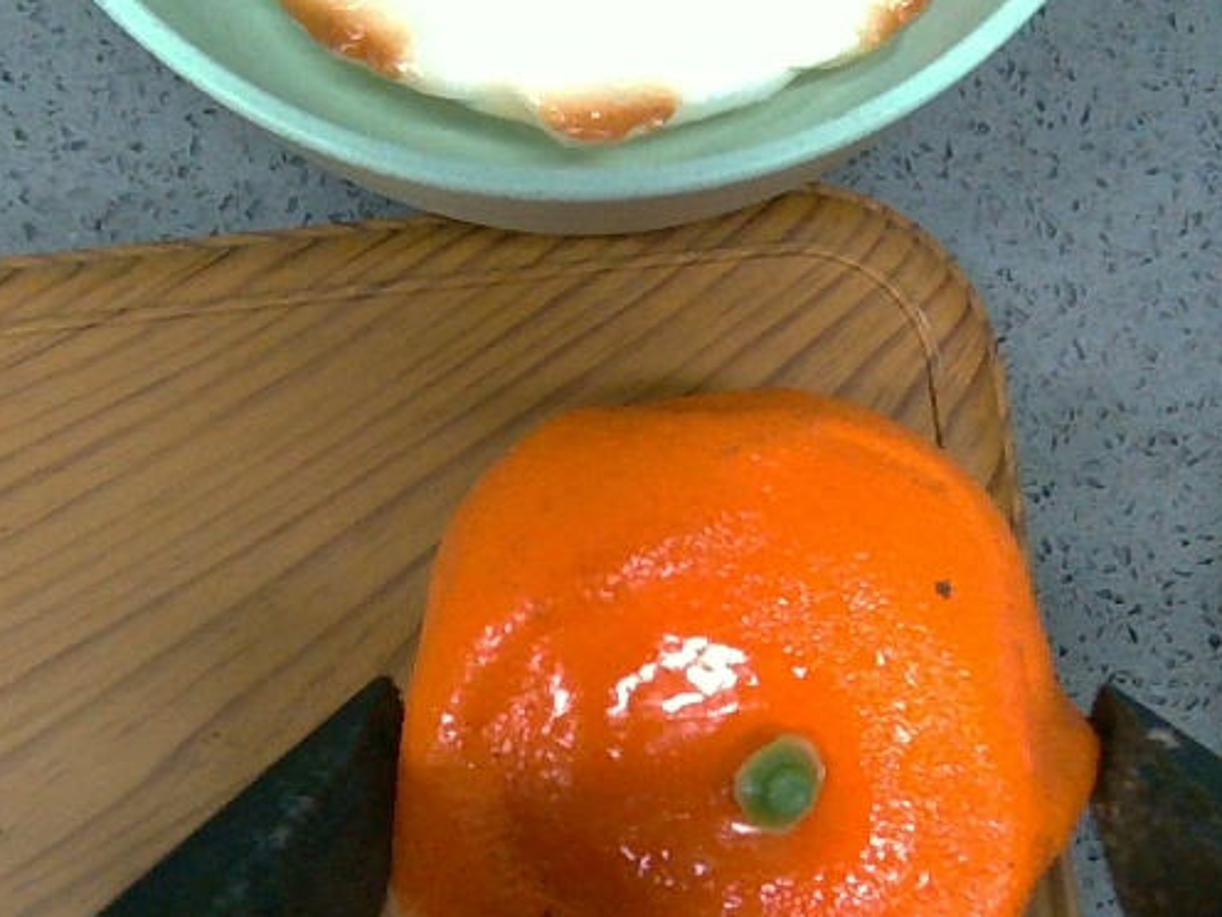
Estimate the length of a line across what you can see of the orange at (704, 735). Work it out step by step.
Real size ≈ 6.0 cm
Opposite edges: (431, 580), (1020, 915)
Size in the image = sqrt((1020 - 431)^2 + (915 - 580)^2) = 678 px
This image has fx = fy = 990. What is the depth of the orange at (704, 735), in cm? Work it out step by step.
Depth = focal length * real size / size in the image = 990 * 6.0 / 678 = 8.8 cm
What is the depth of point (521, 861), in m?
0.084
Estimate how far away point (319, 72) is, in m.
0.126
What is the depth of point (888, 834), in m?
0.081
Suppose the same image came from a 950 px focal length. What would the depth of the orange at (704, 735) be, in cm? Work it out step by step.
Depth = focal length * real size / size in the image = 950 * 6.0 / 678 = 8.4 cm
